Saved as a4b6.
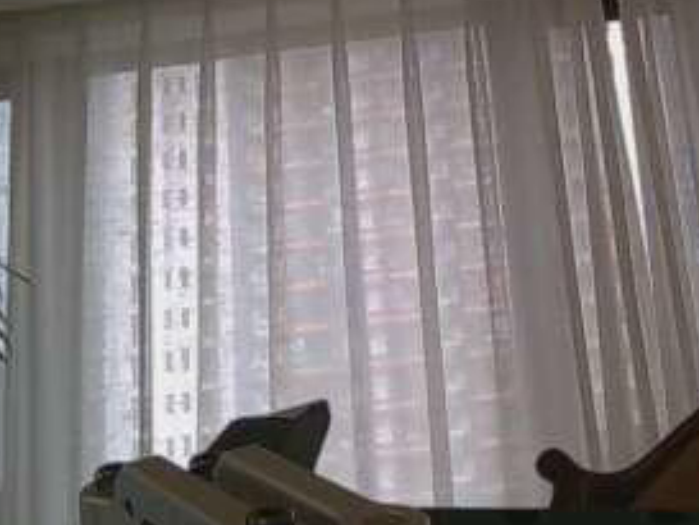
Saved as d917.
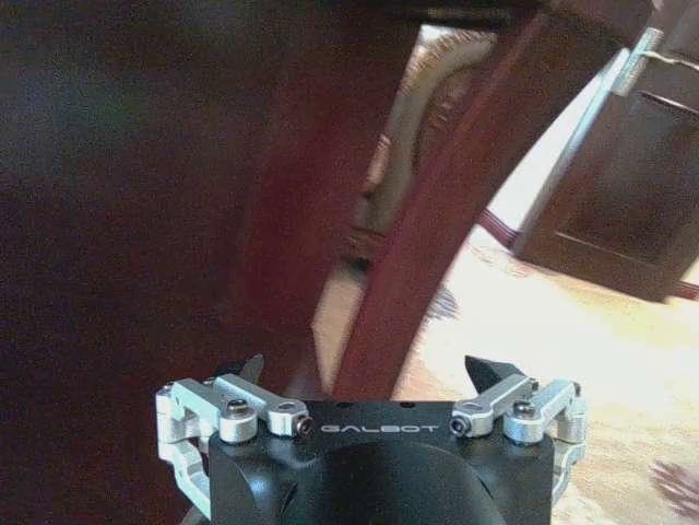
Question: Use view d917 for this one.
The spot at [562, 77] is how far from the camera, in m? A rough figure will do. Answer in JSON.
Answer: {"estimate_m": 0.3}

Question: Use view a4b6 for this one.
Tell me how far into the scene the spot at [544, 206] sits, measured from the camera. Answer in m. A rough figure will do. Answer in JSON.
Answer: {"estimate_m": 2.6}

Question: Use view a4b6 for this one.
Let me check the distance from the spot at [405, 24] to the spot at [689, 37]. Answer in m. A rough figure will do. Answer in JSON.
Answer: {"estimate_m": 0.8}

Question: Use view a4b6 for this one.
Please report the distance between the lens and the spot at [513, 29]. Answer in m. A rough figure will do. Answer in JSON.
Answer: {"estimate_m": 2.7}

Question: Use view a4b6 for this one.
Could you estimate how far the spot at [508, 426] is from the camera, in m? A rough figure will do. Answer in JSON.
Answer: {"estimate_m": 2.5}

